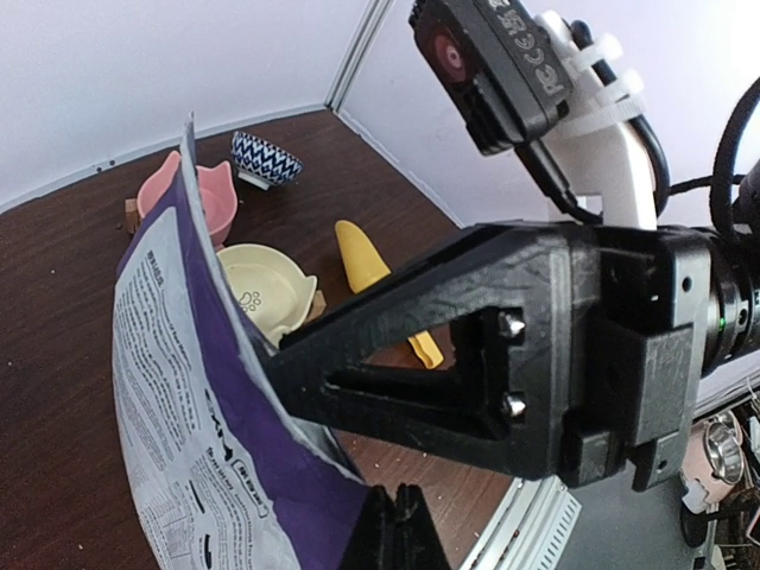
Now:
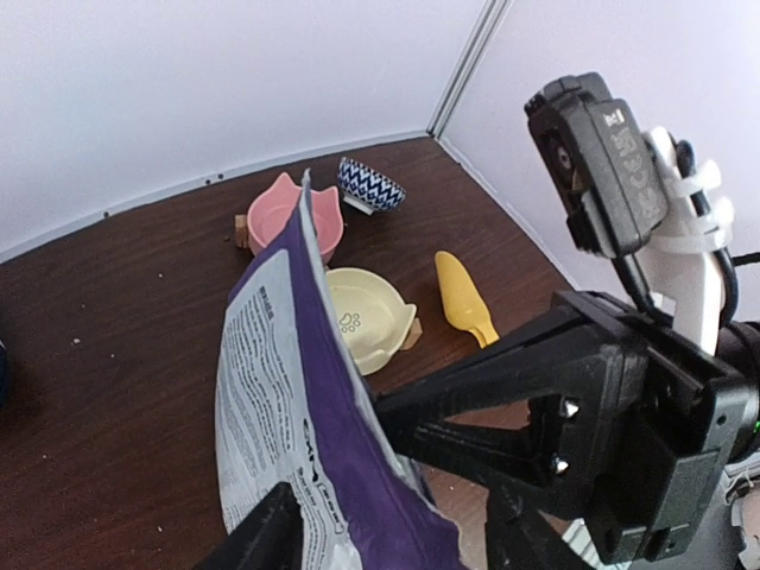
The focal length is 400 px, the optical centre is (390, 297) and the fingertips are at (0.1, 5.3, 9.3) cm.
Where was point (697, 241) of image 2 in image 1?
[609, 112]
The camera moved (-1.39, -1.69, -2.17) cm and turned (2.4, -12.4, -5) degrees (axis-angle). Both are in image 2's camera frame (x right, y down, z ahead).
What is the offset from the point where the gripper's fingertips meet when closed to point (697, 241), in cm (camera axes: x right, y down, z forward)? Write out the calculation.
Same point in image 1: (609, 112)
Lens distortion: too large to triangulate
Estimated depth ≈ 9.0 cm
Right of the camera ≈ 8.8 cm
Down from the camera ≈ -1.6 cm
Offset = (right, down, depth) - fingertips = (8.8, -1.6, 9.0) - (0.1, 5.3, 9.3) = (8.7, -6.9, -0.3) cm
If I closed now, would that point be between the fingertips? no
